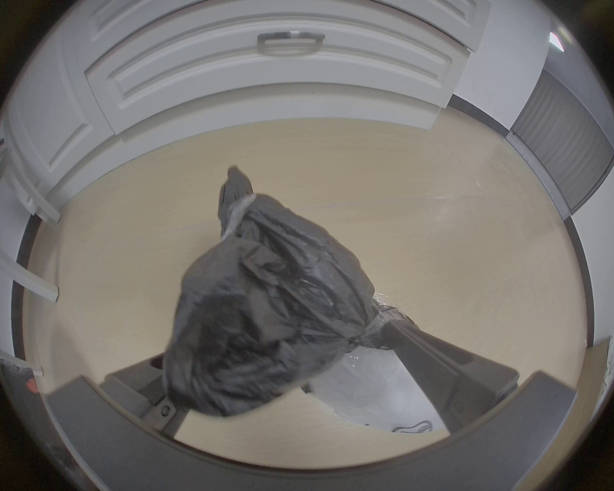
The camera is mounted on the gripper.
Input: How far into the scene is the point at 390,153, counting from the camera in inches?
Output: ~10.8in.
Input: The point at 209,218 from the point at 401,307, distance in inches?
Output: ~9.6in.
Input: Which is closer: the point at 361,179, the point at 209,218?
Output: The point at 209,218.
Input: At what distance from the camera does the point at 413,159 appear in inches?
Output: ~10.8in.
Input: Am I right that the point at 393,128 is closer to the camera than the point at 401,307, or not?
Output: No.
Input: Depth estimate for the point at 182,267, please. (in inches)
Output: ~6.3in.
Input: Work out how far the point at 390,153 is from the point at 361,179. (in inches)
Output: ~4.7in.
